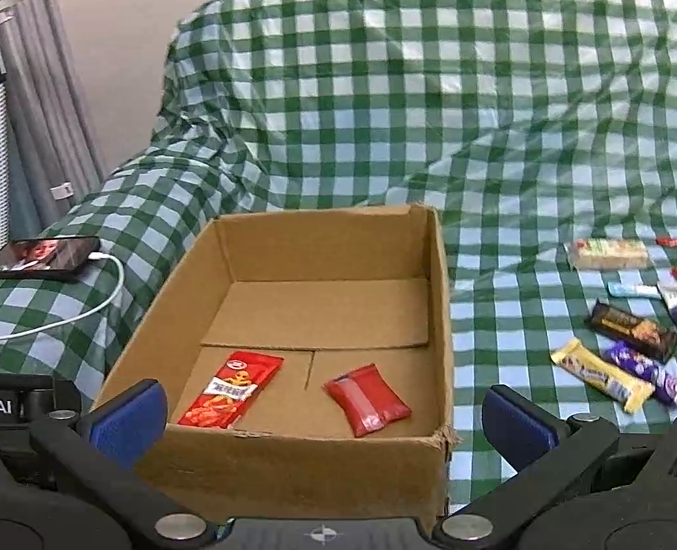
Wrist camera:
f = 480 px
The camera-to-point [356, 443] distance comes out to twelve inches.
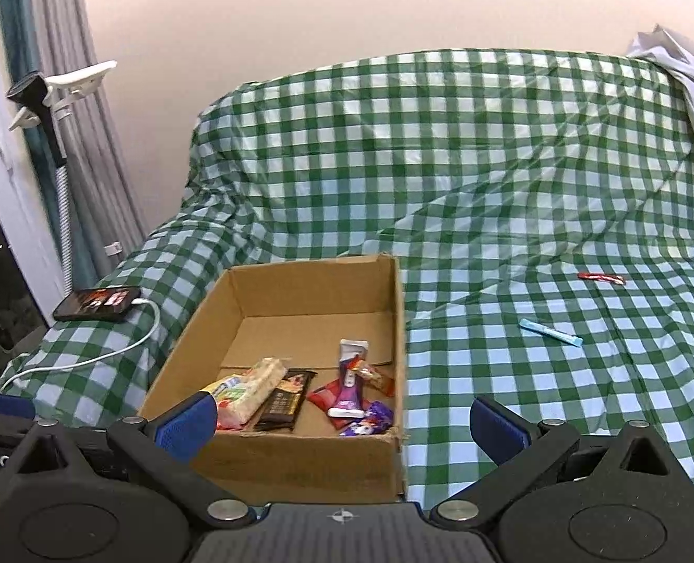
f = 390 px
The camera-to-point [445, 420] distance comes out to eighteen inches.
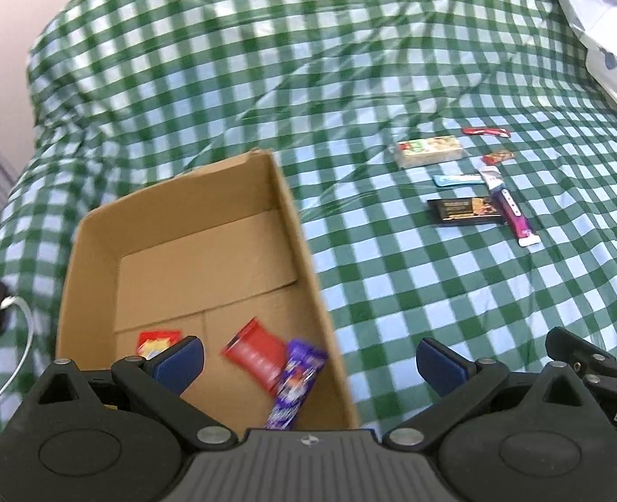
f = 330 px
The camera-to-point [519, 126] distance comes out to twenty-one inches.
